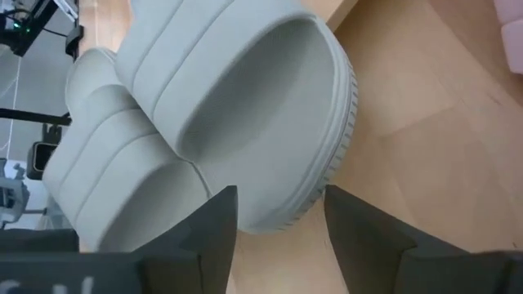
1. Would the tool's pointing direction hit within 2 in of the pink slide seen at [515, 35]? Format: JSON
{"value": false}
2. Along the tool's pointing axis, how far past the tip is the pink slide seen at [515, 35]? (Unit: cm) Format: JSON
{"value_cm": 4}
